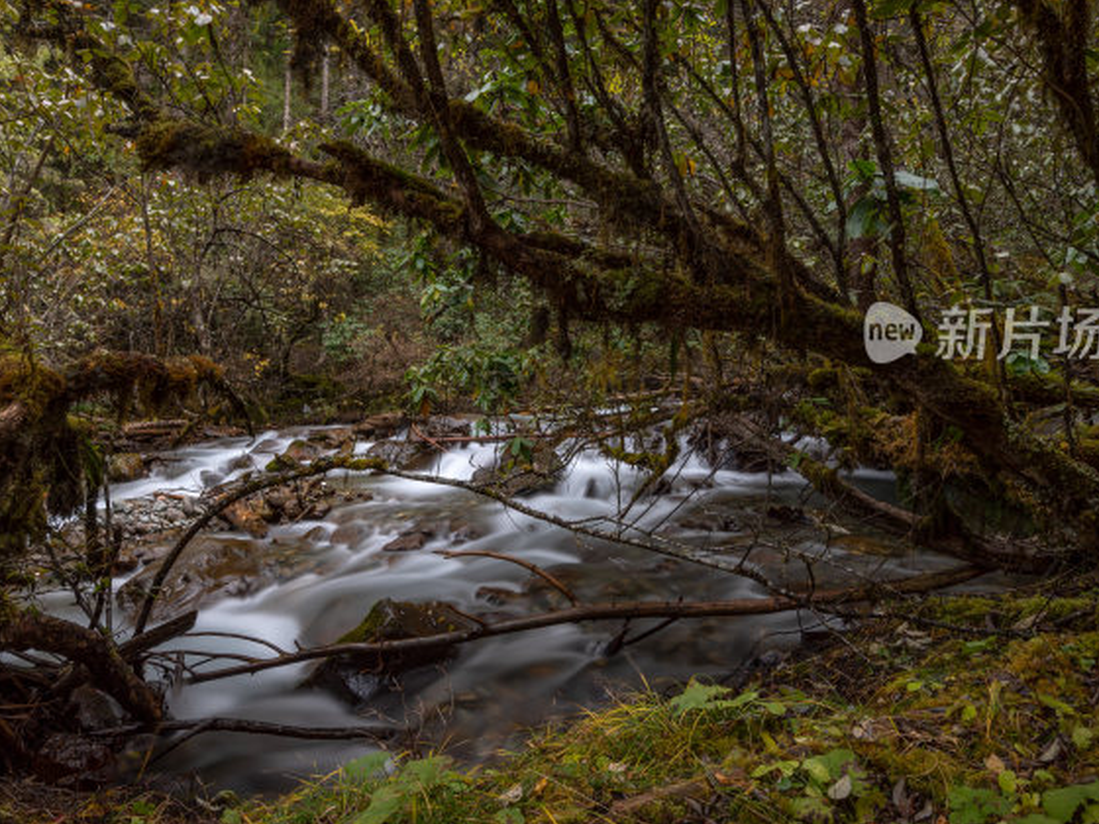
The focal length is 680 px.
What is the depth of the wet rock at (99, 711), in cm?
361.3
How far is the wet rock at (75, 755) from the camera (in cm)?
326.2
